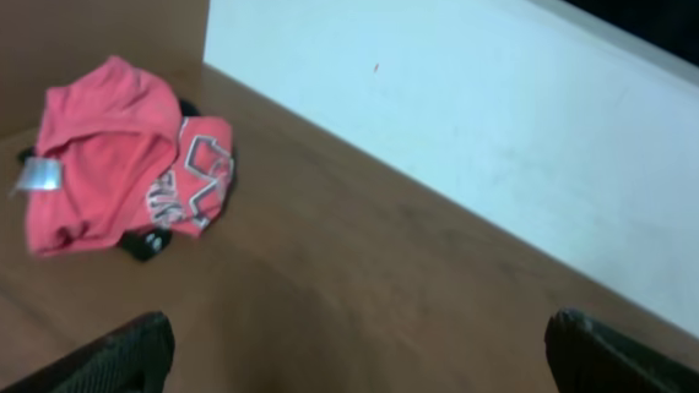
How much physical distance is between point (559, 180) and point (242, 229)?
532 mm

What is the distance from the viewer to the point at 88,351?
0.071 m

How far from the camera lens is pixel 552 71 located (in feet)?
1.958

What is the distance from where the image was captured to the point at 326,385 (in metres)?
0.447

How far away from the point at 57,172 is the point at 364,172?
18.42 inches

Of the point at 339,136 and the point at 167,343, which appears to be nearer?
the point at 167,343

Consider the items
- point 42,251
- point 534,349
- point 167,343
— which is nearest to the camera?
point 167,343

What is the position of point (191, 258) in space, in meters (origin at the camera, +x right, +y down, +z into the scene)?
(-0.197, 0.078, 0.506)

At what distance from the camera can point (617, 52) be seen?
0.550 m

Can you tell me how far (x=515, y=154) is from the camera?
0.686 m

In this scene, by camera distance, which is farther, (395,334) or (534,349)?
(534,349)

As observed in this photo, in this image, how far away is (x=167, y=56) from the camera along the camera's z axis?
2.462ft

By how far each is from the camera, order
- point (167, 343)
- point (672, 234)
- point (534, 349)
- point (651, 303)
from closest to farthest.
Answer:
1. point (167, 343)
2. point (534, 349)
3. point (672, 234)
4. point (651, 303)

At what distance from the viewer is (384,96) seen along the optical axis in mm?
728

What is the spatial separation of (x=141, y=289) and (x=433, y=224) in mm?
461

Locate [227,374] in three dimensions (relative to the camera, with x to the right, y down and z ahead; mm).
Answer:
(-128, 186, 422)

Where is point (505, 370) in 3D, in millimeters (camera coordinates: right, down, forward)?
(212, 236, 535)

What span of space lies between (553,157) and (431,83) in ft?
0.796

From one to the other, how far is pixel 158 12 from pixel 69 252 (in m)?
0.437

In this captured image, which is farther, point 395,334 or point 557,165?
point 557,165

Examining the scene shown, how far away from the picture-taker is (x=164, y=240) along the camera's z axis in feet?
1.648

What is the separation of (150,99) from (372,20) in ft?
1.230

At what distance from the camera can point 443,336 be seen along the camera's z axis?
0.542m
